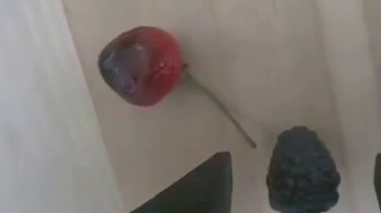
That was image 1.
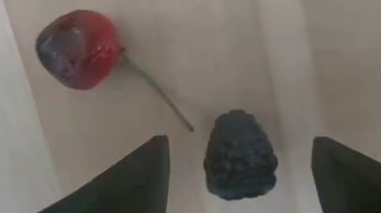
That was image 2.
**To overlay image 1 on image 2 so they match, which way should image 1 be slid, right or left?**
left

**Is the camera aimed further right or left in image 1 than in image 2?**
left

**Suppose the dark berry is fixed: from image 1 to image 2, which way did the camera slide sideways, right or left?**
right

